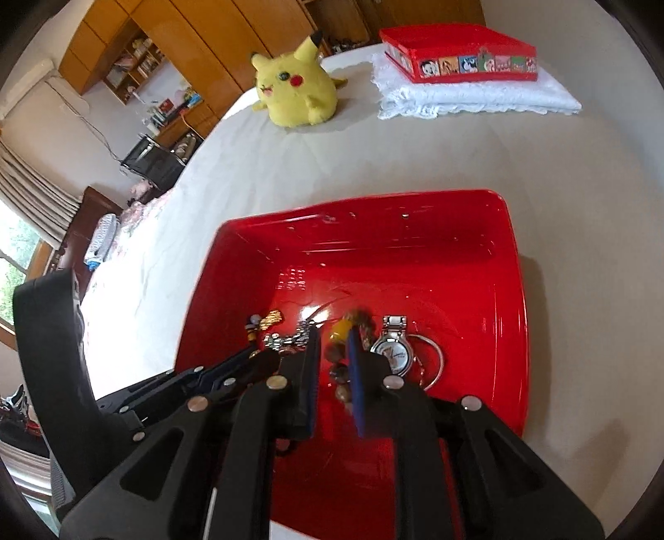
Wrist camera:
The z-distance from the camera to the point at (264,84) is 297 millimeters.
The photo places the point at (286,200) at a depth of 316 millimeters.
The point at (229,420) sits 66 millimeters from the camera.
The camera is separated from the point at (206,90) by 1503 millimeters.
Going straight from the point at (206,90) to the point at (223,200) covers 1974 millimeters.
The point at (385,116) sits 324 millimeters from the camera.
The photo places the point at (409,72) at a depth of 301 millimeters.
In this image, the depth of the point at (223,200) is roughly 384 millimeters.
